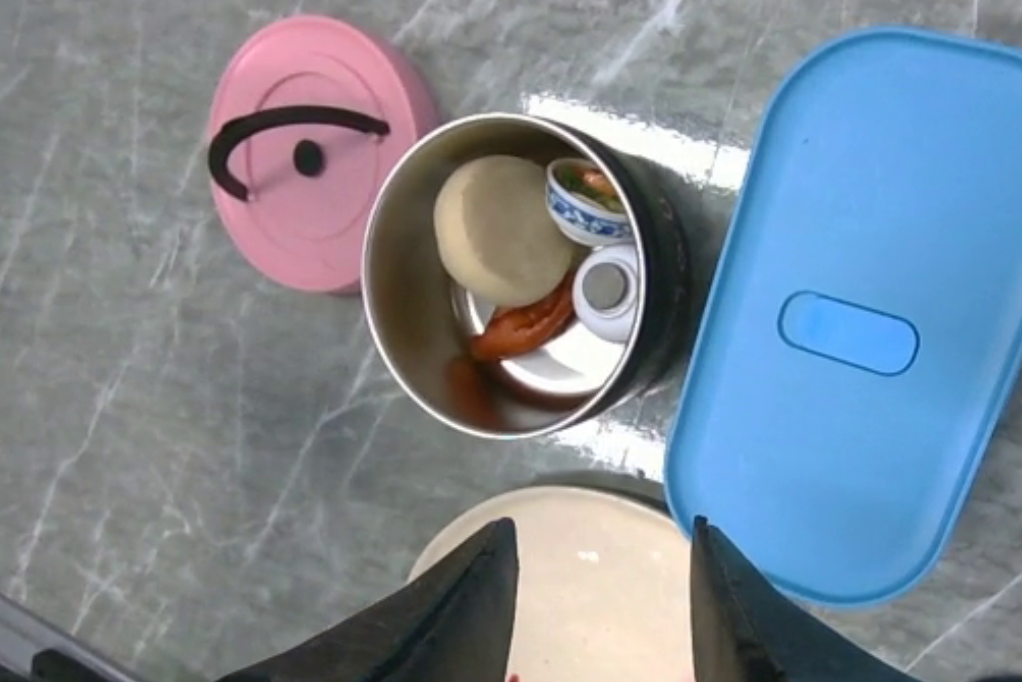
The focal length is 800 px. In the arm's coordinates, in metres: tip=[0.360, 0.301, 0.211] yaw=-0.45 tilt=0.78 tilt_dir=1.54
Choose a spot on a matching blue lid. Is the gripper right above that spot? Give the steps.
Matching blue lid: pixel (919, 180)
Where the gripper would land: (770, 425)
Error right in the image ≈ 0.044 m
Error up in the image ≈ 0.081 m
Image right, in the arm's axes = (cos(yaw), sin(yaw)) = (cos(-0.45), sin(-0.45)) = (0.900, -0.435)
Image up, in the arm's axes = (-sin(yaw), cos(yaw)) = (0.435, 0.900)
Move = error right × image right + error up × image up = 0.044 × (0.900, -0.435) + 0.081 × (0.435, 0.900) = (0.075, 0.054) m
New position = tip + move = (0.360, 0.301) + (0.075, 0.054) = (0.435, 0.355) m
Distance to move = √(0.075² + 0.054²) = 0.092 m
Lined up (within 0.02 m)? 0.092 ≥ 0.02, so no
